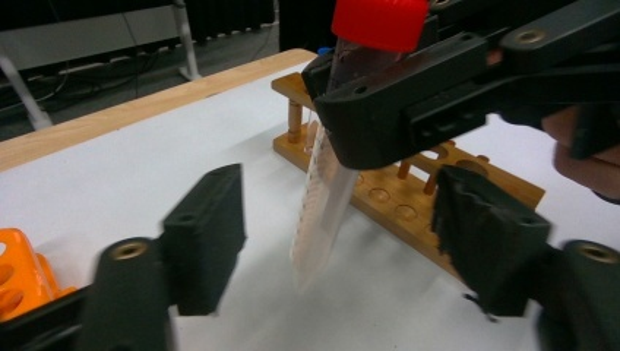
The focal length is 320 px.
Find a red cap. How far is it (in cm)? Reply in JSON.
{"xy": [377, 24], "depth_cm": 5.6}
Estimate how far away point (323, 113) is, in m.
0.067
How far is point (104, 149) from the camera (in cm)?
35.2
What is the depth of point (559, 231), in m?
0.296
